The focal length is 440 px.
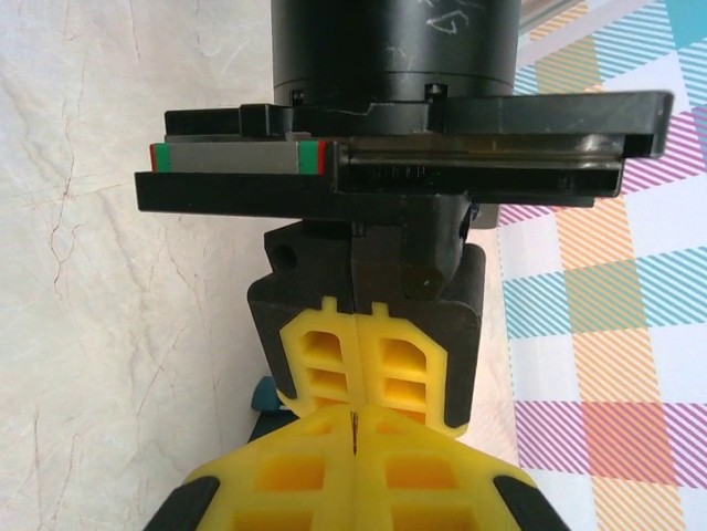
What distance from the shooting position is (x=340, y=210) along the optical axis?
81 millimetres

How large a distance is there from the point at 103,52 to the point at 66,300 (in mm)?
162

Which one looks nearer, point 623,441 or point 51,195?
point 51,195

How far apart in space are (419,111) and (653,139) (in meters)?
0.038

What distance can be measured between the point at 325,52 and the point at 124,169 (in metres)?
0.236

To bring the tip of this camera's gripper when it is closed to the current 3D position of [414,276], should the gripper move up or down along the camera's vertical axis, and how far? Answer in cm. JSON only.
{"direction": "up", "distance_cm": 3.3}

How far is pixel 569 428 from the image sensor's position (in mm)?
559

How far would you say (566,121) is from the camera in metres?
0.069

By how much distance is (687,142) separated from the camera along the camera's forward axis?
20.97 inches

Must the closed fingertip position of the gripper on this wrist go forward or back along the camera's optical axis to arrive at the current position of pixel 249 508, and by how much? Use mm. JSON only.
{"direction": "back", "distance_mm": 35}

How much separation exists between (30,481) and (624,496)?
1.930 feet

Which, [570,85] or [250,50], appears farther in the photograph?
[570,85]

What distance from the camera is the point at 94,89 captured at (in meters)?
0.269

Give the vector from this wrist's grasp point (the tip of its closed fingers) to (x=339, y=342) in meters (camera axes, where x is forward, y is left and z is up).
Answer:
(0.012, 0.004, 0.017)

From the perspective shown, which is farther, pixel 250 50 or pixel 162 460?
pixel 250 50

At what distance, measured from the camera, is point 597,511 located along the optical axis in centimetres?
52.2

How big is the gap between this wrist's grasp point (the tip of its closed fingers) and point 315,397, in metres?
0.022

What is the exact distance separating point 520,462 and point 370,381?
0.586 metres

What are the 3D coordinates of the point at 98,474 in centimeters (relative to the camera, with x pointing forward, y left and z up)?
(23.2, 13.5, -11.2)

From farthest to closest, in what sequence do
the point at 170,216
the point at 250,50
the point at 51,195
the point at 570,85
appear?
the point at 570,85 > the point at 250,50 > the point at 170,216 > the point at 51,195

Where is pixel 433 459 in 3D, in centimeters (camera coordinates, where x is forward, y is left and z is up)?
(7.0, -1.4, -3.1)

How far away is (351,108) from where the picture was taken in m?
0.082

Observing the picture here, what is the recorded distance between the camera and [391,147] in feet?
0.264

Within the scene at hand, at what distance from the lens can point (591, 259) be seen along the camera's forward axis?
581 millimetres

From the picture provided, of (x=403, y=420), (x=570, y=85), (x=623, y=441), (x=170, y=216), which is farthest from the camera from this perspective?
(x=570, y=85)

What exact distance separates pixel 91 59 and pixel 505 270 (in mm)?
576

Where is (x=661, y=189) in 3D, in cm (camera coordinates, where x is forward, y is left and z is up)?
(54.2, -39.4, 9.7)
